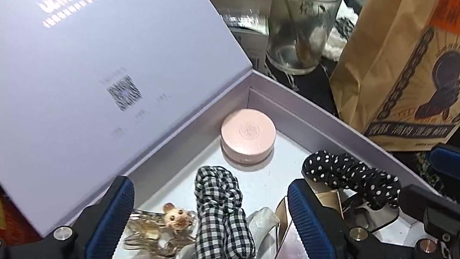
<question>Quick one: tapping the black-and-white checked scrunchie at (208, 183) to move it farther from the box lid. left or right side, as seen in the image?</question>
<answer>Left.</answer>
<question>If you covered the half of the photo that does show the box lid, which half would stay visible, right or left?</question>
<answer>Right.</answer>
